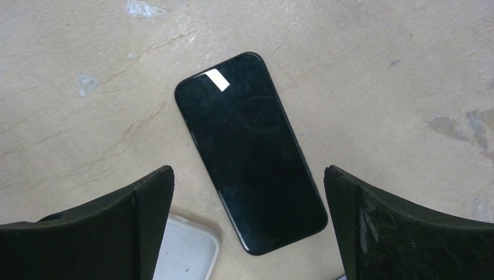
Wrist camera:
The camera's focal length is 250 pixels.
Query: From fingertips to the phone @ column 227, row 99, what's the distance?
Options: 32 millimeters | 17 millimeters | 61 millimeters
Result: 61 millimeters
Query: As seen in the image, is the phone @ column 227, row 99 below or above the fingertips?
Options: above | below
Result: above
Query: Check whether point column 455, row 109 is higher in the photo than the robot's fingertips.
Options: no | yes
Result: yes
